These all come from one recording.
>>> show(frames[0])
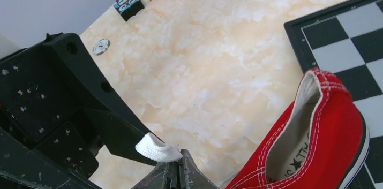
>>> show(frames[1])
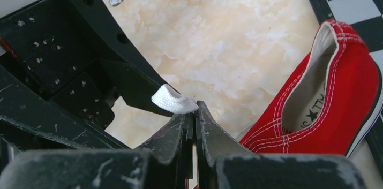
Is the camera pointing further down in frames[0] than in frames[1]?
no
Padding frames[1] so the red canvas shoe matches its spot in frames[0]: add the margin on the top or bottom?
top
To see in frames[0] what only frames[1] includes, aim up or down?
down
